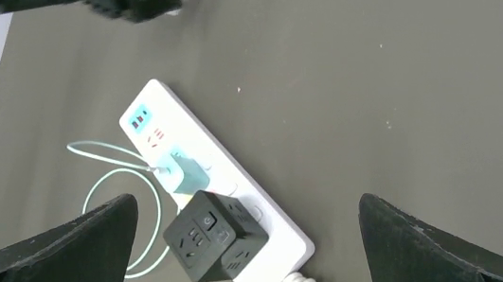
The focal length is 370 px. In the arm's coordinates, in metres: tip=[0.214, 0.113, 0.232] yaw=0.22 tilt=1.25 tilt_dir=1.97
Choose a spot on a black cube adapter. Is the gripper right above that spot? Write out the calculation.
Black cube adapter: pixel (215, 237)
Going straight down, the gripper lands at: (366, 245)
Gap right in the picture ≈ -0.106 m
Gap up in the picture ≈ 0.003 m
Picture right, in the arm's axes = (cos(yaw), sin(yaw)) = (cos(0.22), sin(0.22)) = (0.976, 0.218)
Picture up, in the arm's axes = (-sin(yaw), cos(yaw)) = (-0.218, 0.976)
Move = gap right × picture right + gap up × picture up = -0.106 × (0.976, 0.218) + 0.003 × (-0.218, 0.976) = (-0.104, -0.020) m
Target = tip + move = (0.214, 0.113) + (-0.104, -0.020) = (0.110, 0.093) m
Distance to move = √((-0.104)² + (-0.020)²) = 0.106 m
Lined up (within 0.02 m)? 0.106 ≥ 0.02, so no
